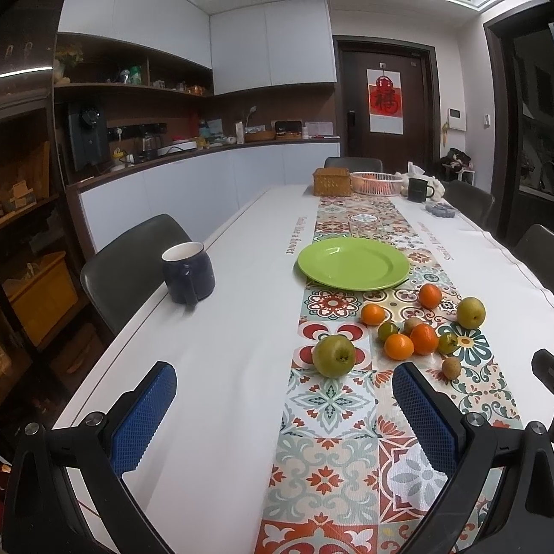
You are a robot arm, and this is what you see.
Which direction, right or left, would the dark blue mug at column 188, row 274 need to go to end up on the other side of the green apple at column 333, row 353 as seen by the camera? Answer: Right
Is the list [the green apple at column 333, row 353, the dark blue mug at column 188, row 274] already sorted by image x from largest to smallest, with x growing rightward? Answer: Yes
